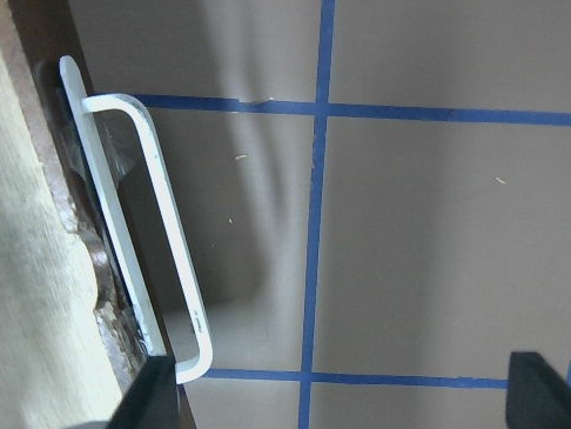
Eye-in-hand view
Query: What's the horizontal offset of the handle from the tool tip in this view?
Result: Left 7.9 cm
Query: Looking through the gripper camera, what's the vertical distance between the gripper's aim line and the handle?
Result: Down 7.4 cm
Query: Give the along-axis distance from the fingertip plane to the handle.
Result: 14.8 cm
